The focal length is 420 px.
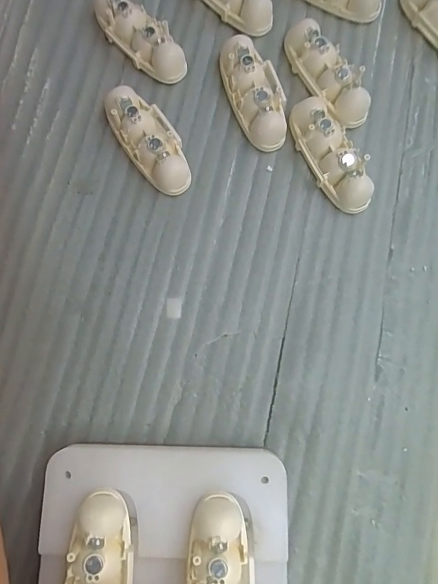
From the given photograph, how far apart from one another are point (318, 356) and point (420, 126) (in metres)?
0.135

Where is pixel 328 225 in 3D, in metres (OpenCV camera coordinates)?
(0.056, -0.034, 0.215)

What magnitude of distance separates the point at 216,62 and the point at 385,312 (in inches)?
6.39

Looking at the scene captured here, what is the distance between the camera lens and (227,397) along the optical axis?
0.645 ft

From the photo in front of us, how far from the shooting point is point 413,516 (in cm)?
18.6

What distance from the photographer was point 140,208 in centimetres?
21.3

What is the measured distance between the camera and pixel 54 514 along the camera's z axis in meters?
0.169

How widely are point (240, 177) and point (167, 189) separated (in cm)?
3.9

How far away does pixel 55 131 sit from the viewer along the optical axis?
22.1 centimetres

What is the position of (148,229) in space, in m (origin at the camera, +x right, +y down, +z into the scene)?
(-0.036, -0.032, 0.210)

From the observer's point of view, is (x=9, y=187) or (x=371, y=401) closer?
(x=371, y=401)

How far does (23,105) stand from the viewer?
8.78 inches

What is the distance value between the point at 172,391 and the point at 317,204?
119 mm

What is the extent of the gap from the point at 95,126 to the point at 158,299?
0.102 meters

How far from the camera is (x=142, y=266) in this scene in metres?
0.206

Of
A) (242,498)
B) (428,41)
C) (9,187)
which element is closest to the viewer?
(242,498)

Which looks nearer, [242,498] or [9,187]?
[242,498]

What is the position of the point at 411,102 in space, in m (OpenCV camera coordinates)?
(0.103, -0.102, 0.228)

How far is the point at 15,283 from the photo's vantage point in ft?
0.677

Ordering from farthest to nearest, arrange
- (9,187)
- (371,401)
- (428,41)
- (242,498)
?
(428,41)
(9,187)
(371,401)
(242,498)

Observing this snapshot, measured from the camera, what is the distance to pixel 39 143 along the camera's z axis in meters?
0.219

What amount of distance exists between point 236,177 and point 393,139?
0.086 m
